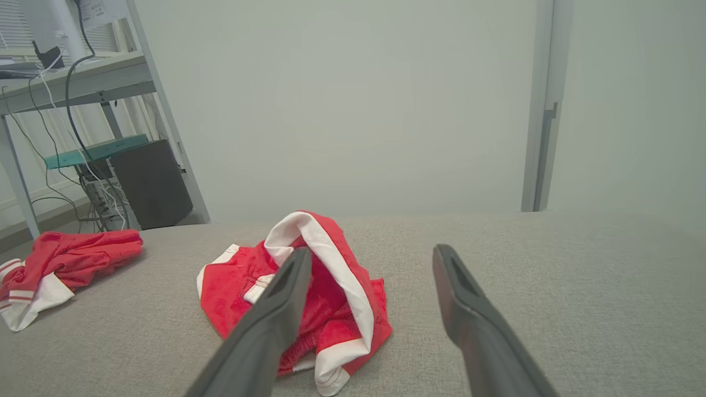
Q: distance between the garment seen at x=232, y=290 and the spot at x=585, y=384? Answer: 30.7 centimeters
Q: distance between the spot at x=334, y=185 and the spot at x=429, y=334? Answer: 64.9 centimeters
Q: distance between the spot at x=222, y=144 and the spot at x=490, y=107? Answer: 72.9 centimeters
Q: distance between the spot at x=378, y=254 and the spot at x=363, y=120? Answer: 47.7 centimeters
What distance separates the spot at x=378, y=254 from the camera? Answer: 39.9 centimeters
